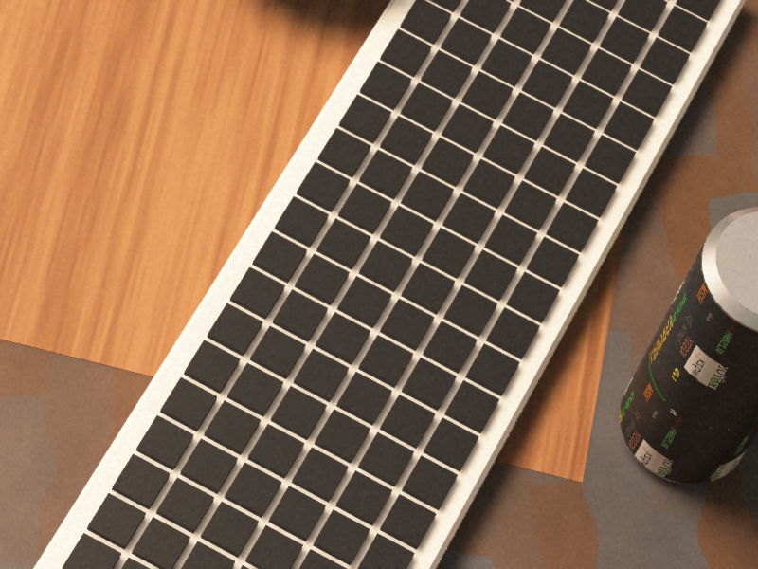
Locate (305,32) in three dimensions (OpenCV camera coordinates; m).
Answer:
(-0.031, -0.105, 1.286)

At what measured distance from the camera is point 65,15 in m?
1.270

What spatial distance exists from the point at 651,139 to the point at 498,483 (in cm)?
16.9

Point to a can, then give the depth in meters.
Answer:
[701, 365], 1.135 meters

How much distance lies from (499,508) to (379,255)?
0.112 metres

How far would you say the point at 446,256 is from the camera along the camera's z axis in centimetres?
122.5

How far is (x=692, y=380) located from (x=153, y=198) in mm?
236

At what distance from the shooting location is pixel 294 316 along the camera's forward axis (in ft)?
3.938

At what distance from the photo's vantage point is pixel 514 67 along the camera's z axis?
1275mm

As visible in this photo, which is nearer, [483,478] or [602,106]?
[483,478]

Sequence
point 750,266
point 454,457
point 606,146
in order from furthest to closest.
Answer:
point 606,146, point 454,457, point 750,266

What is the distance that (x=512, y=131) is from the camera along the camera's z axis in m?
1.259

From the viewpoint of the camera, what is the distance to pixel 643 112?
1.279 meters

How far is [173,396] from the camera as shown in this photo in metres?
1.174

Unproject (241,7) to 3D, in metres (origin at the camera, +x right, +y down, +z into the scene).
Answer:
(-0.058, -0.116, 1.287)

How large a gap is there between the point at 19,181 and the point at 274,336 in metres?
0.124

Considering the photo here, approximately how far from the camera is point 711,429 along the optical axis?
116.7 cm

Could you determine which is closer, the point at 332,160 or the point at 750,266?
the point at 750,266
